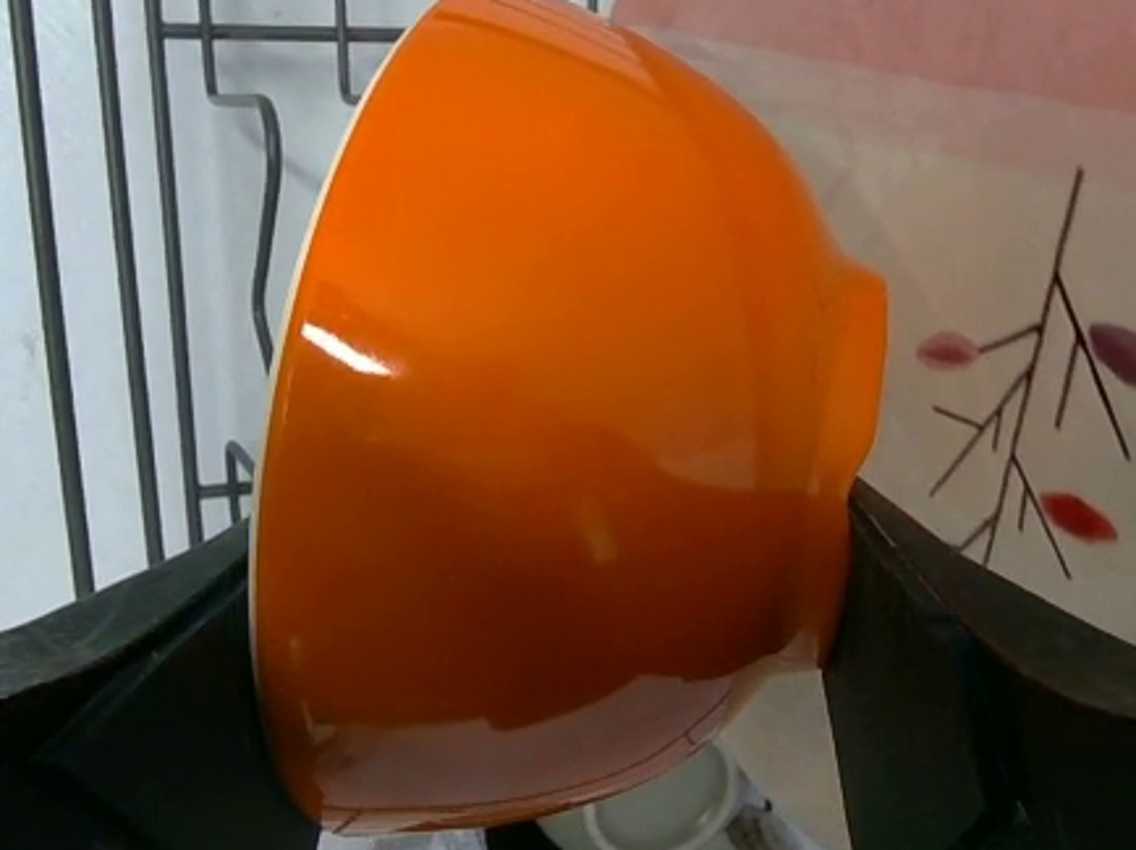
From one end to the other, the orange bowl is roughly 9.1 cm.
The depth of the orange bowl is 9.7 cm.
